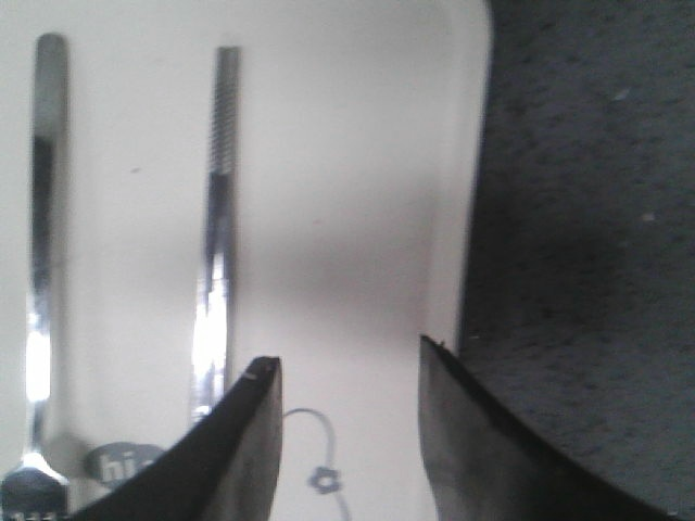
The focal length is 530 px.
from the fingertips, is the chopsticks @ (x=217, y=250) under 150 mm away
Yep

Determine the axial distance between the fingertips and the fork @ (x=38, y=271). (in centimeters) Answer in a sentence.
The fork @ (x=38, y=271) lies ahead of the gripper tips, along the gripper axis, by 6.9 cm.

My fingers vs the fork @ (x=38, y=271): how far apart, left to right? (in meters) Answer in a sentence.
To be in line with the fork @ (x=38, y=271), the fingertips should slide 0.107 m to the left.

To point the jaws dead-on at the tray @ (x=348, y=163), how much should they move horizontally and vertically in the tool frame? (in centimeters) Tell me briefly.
Go 0.2 cm to the left and 3.4 cm up.

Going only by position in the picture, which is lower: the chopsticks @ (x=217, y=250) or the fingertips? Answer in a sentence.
In the picture, the fingertips appear lower than the chopsticks @ (x=217, y=250).

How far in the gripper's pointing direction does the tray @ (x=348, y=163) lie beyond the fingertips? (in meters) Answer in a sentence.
The forward distance from the fingertips along the gripper's pointing direction to the tray @ (x=348, y=163) is 0.084 m.

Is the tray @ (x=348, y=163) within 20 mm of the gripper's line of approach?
Nope

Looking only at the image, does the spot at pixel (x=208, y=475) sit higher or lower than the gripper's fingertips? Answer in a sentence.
In the image, the spot at pixel (x=208, y=475) appears lower than the gripper's fingertips.

